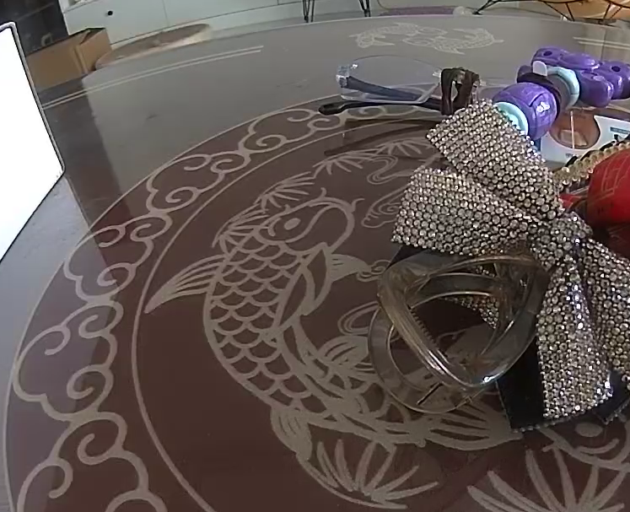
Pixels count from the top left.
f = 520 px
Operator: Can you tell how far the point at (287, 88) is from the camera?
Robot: Seen from the camera, the point at (287, 88) lies at a depth of 31.6 cm.
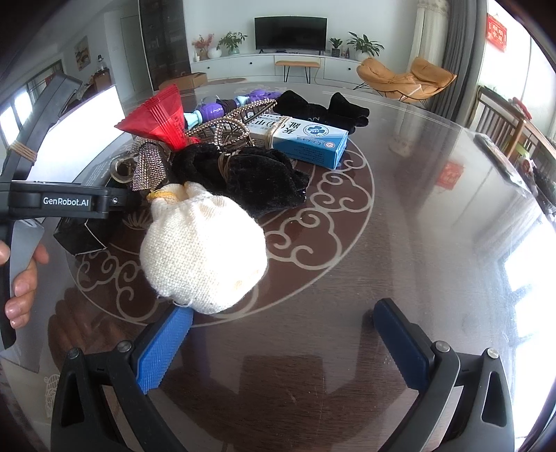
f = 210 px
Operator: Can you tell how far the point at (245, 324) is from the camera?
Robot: Seen from the camera, the point at (245, 324) lies at a depth of 10.7 cm.
